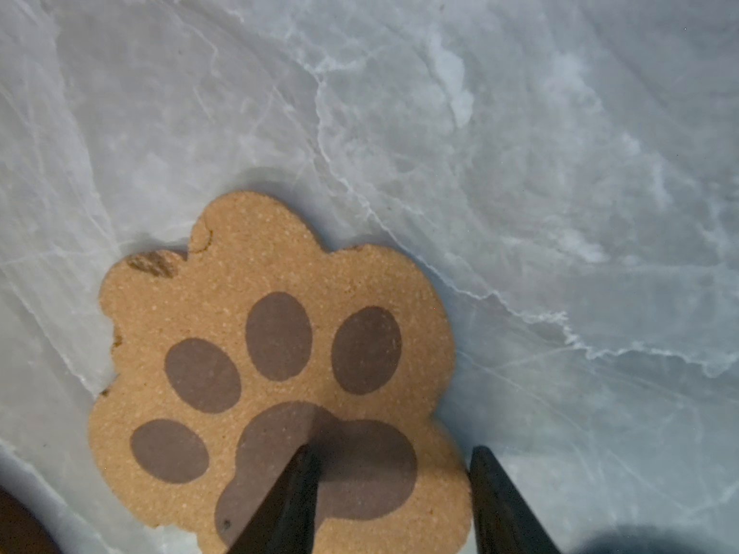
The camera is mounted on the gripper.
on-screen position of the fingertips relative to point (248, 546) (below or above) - Above.
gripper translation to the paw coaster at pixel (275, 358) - 3.5 centimeters to the left, 2.5 centimeters up, 1.4 centimeters forward.
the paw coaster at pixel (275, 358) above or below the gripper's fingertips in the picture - Above.
